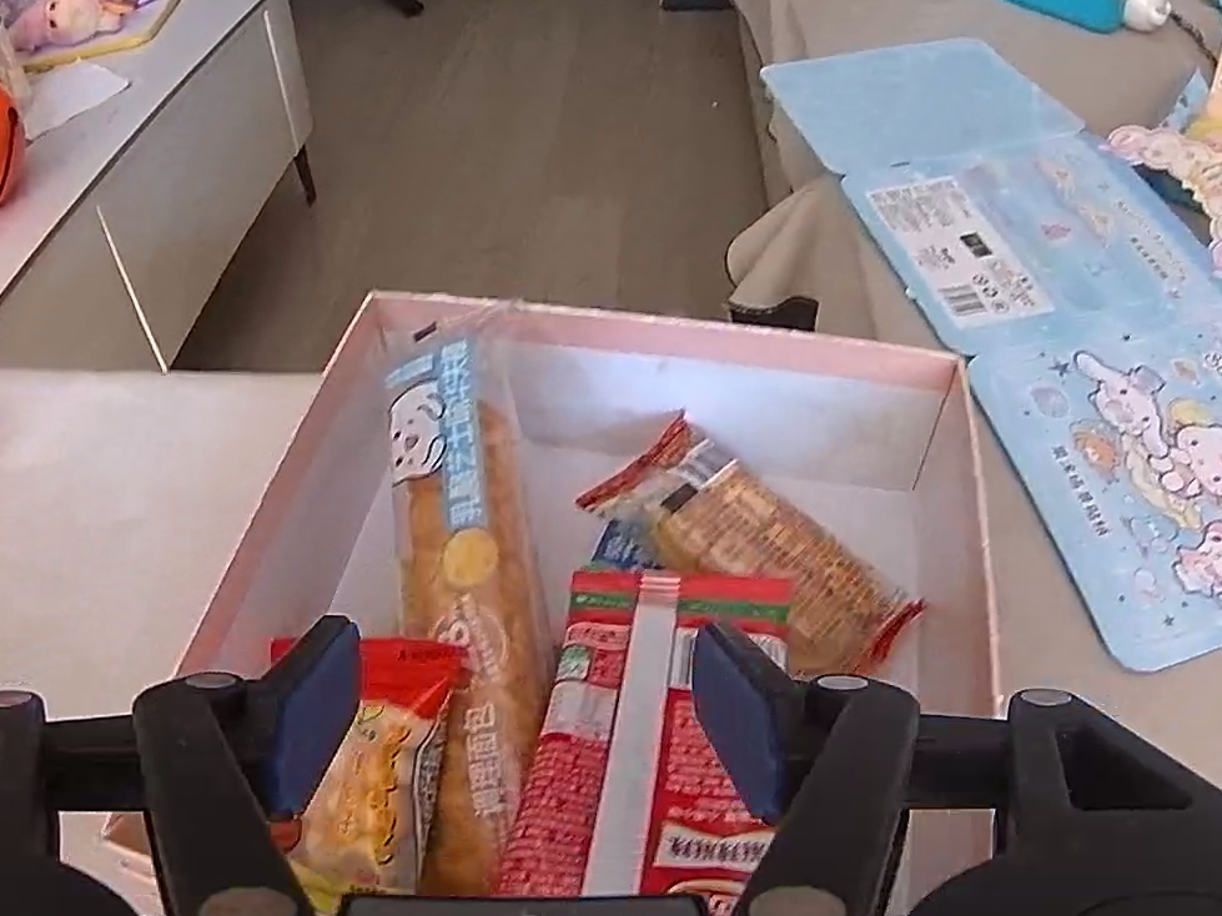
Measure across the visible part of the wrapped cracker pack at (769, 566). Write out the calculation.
Actual size ≈ 9.5 cm
Edge pixels: (636, 463), (878, 650)
Apparent size = √((878 - 636)² + (650 - 463)²) = 306 px
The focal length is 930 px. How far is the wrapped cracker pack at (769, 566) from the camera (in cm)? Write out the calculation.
Distance = focal length × actual size / apparent size = 930 × 9.5 / 306 = 28.9 cm
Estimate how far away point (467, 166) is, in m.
1.48
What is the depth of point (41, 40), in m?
0.98
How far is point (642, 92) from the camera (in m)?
1.62
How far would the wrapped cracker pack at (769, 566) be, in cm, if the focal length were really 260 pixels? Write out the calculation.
Distance = focal length × actual size / apparent size = 260 × 9.5 / 306 = 8.1 cm
